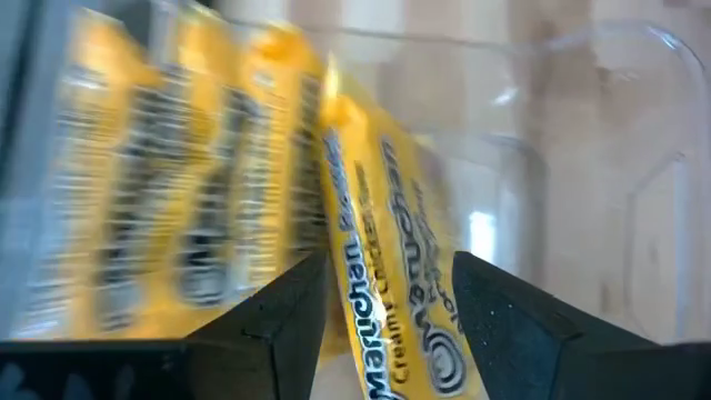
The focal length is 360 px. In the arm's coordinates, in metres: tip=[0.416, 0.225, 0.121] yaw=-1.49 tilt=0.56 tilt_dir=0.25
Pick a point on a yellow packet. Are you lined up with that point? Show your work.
Yellow packet: at (382, 256)
Where the gripper would land: (392, 267)
Offset right in the picture ≈ -0.004 m
Offset up in the picture ≈ 0.004 m
Picture right, in the arm's axes = (cos(yaw), sin(yaw)) = (cos(-1.49), sin(-1.49)) = (0.081, -0.997)
Picture up, in the arm's axes = (-sin(yaw), cos(yaw)) = (0.997, 0.081)
Move = offset right × picture right + offset up × picture up = -0.004 × (0.081, -0.997) + 0.004 × (0.997, 0.081) = (0.004, 0.004) m
Target = tip + move = (0.416, 0.225) + (0.004, 0.004) = (0.420, 0.229) m
Length of the move = √(0.004² + 0.004²) = 0.006 m
Lined up (within 0.02 m)? 0.006 < 0.02, so yes
